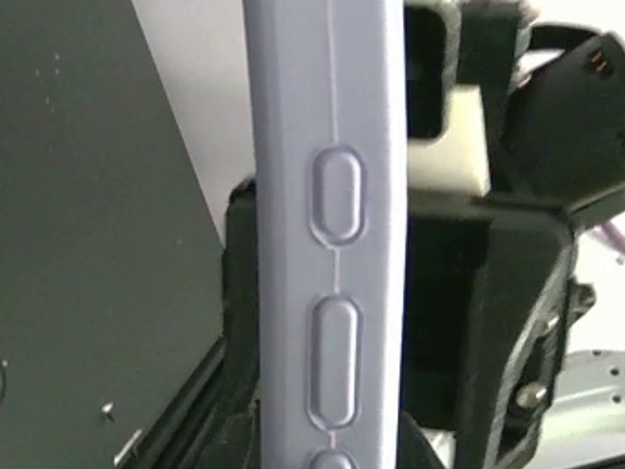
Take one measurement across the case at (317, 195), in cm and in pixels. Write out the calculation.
Real size ≈ 1.3 cm
Edges: (257, 197), (406, 194)
Size in the image = sqrt((406 - 257)^2 + (197 - 194)^2) = 149 px
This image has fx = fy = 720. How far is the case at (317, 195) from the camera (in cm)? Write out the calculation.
Depth = focal length * real size / size in the image = 720 * 1.3 / 149 = 6.3 cm
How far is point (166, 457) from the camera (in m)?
0.499
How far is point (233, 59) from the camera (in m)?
0.800
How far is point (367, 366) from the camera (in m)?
0.063
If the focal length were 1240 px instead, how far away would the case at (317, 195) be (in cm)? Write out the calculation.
Depth = focal length * real size / size in the image = 1240 * 1.3 / 149 = 10.8 cm
